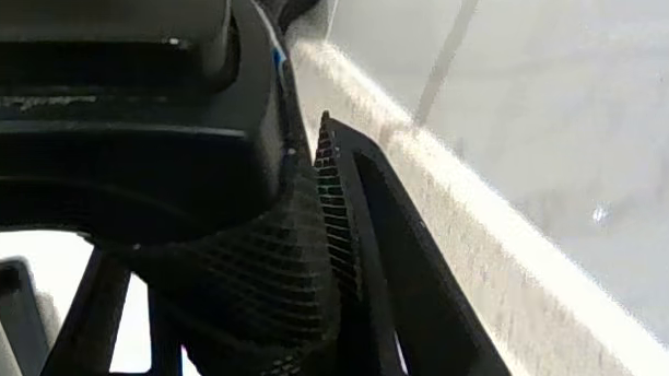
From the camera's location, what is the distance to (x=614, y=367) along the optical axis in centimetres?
28.8

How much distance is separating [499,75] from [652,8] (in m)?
0.074

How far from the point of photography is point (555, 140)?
1.027 ft

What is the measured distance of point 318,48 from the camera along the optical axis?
1.407 ft

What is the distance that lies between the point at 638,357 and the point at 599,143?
81mm

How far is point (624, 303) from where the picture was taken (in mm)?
299

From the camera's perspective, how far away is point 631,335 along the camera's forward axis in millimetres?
292

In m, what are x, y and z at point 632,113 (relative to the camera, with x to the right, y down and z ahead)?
(0.107, -0.028, 0.283)

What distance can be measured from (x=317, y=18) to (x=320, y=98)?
0.163 ft

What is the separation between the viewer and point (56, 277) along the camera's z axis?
0.991 feet

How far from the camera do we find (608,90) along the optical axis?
0.947 ft

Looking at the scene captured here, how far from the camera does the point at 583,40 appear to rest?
0.294 m

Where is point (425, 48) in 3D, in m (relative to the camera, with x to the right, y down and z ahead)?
(0.043, -0.070, 0.365)

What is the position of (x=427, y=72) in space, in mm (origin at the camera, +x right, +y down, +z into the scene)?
(45, -58, 368)

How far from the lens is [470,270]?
0.344 meters

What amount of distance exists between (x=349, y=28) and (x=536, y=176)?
0.480 ft
